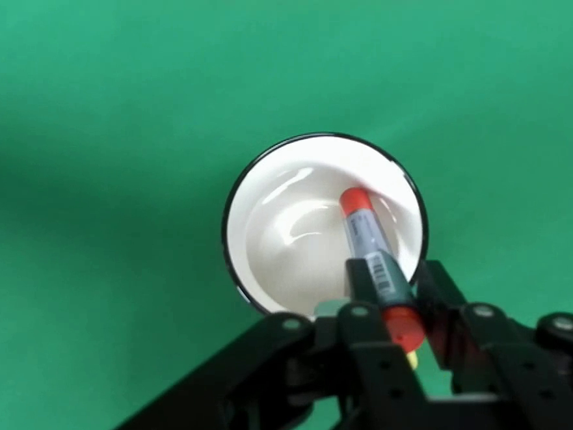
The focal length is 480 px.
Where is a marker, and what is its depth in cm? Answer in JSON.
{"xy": [366, 230], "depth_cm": 19.9}
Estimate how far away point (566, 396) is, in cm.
8.8
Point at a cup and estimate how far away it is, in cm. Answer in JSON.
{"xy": [255, 215], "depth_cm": 23.7}
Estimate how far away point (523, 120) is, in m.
0.327
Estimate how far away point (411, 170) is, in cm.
31.8
